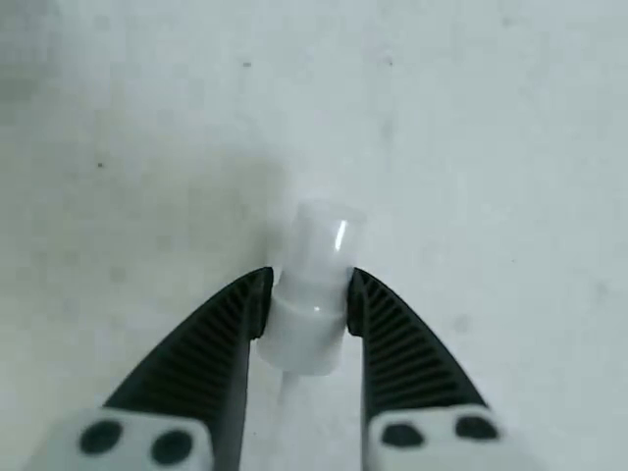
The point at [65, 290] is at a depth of 150 millimeters.
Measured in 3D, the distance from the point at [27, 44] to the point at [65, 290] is 78 millimeters.
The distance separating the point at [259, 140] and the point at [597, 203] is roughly 125 millimeters.
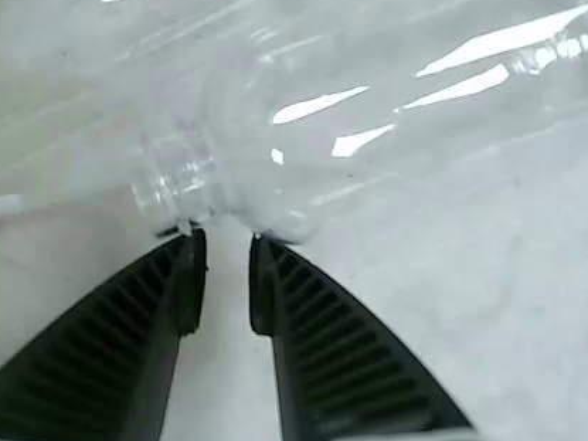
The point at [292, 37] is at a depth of 146 millimeters.
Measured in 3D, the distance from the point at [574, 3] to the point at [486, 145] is 41 millimeters.
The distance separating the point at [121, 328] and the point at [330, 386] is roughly 37 millimeters.
